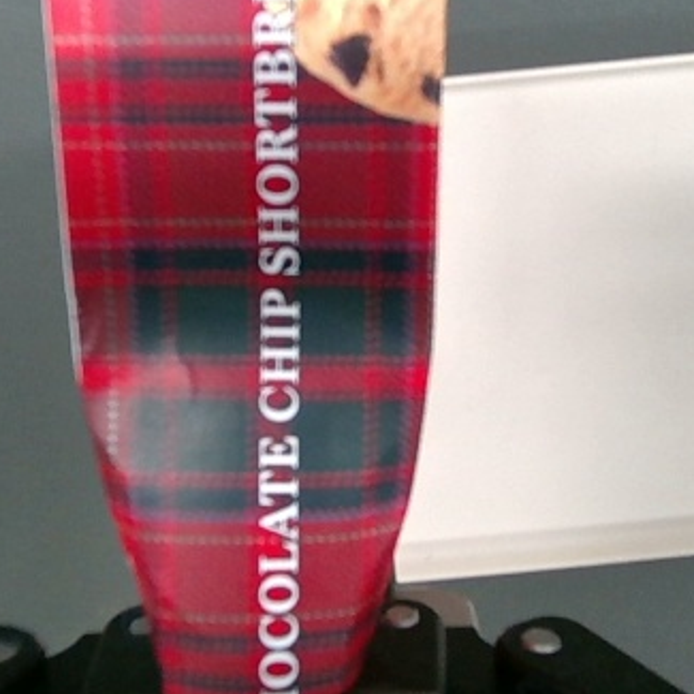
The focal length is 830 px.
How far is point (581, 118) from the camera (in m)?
0.397
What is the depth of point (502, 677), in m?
0.109
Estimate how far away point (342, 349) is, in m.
0.094
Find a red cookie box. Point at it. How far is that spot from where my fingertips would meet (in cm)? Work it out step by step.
Where the fingertips would meet: pixel (286, 543), depth ≈ 16.3 cm
Red cookie box: pixel (257, 289), depth ≈ 9.2 cm
Ahead = object depth - fingertip depth = 9.2 - 16.3 = -7.1 cm
Right of the fingertips ≈ 0.2 cm
Down from the fingertips ≈ -5.1 cm
Distance = sqrt(ahead^2 + right^2 + down^2) = sqrt((-7.1)^2 + 0.2^2 + (-5.1)^2) = 8.7 cm
